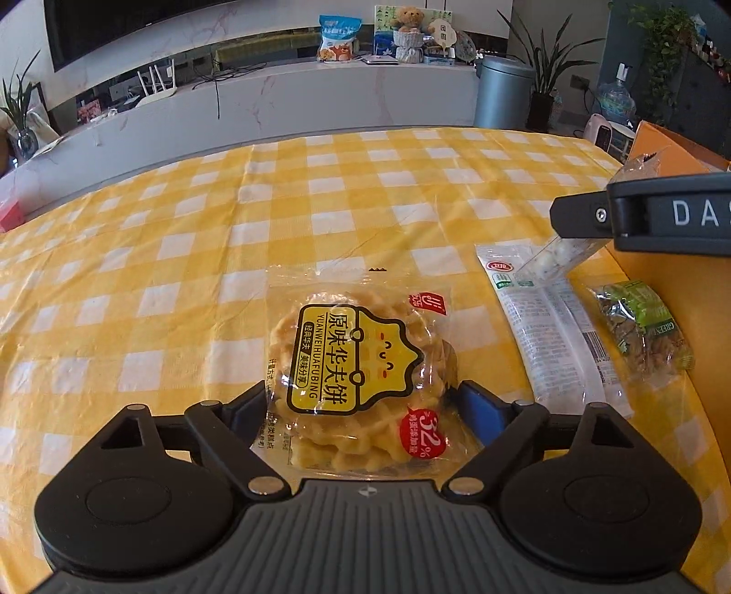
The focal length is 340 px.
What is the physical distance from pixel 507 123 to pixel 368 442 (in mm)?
1515

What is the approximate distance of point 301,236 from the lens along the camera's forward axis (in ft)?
0.757

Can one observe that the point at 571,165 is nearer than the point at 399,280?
No

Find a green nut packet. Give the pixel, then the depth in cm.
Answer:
(644, 329), 14.8 cm

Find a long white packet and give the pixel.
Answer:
(544,329)

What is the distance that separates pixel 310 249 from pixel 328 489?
0.590 ft

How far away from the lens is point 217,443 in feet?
0.244

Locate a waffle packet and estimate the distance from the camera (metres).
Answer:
[357, 366], 0.125 metres

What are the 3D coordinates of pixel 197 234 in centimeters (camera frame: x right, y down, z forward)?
(-13.0, -5.6, 23.6)

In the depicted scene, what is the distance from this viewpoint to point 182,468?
6.1 centimetres

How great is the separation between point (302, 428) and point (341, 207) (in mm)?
183

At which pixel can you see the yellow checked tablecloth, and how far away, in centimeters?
(183, 256), 22.0 centimeters

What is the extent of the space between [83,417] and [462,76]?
164.8cm

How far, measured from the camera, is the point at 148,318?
0.602 feet

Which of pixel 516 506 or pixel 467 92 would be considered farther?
pixel 467 92

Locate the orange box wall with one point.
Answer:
(676,283)

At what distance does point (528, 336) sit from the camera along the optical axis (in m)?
0.166

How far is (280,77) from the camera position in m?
1.127

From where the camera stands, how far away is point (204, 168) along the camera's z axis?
314mm

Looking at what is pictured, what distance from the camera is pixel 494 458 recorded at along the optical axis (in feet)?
0.224

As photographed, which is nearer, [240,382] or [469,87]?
[240,382]

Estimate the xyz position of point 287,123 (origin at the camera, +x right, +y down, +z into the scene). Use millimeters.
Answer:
(-340, -787, 1287)
